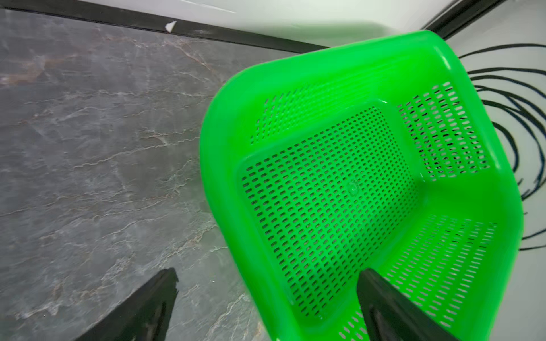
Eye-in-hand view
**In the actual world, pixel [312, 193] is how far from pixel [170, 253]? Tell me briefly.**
The distance separating pixel [312, 193] and pixel [170, 253] is roughly 6.4 inches.

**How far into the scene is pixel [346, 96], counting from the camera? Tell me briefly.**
Pixel [346, 96] appears at a camera distance of 9.2 inches.

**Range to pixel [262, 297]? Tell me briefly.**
Relative to the camera, pixel [262, 297] sits at a depth of 4.4 inches.

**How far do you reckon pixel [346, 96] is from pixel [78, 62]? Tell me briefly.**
The estimated distance from pixel [78, 62] to pixel [346, 96] is 10.8 inches.

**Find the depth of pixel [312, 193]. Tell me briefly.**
Pixel [312, 193] sits 9.3 inches from the camera.

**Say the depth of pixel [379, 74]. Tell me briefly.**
Pixel [379, 74] is at a depth of 9.0 inches.

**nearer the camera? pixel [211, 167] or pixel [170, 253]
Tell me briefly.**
Of pixel [211, 167] and pixel [170, 253], the shallower in depth is pixel [211, 167].

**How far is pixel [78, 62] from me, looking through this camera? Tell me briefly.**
Relative to the camera, pixel [78, 62] sits at a depth of 6.7 inches.

